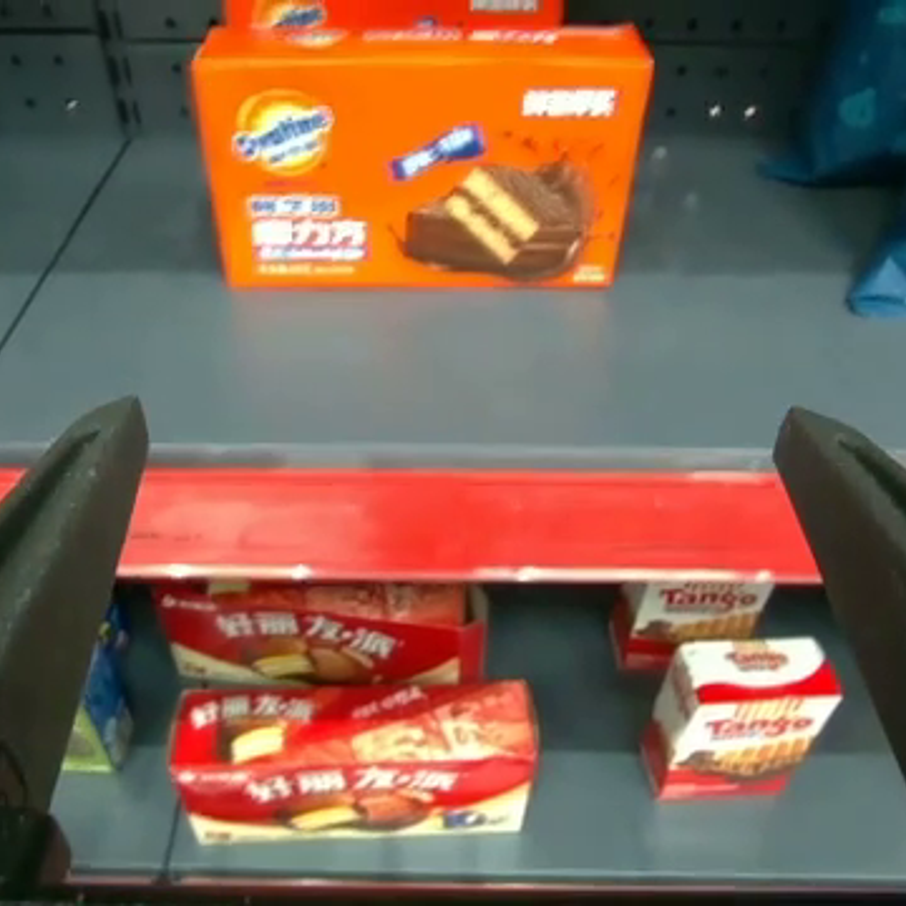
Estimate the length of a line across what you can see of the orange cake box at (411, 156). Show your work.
Physical size ≈ 18.0 cm
Endpoints: (205, 156), (635, 156)
Size in pixels = 635 - 205 = 430 px
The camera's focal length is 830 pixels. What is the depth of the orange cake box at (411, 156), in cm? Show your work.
Distance = focal length · physical size / size in pixels = 830 · 18.0 / 430 = 34.7 cm
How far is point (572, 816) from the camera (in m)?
0.60
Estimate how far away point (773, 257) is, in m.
0.39
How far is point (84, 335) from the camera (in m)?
0.35
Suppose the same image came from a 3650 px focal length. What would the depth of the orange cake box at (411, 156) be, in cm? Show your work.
Distance = focal length · physical size / size in pixels = 3650 · 18.0 / 430 = 152.8 cm
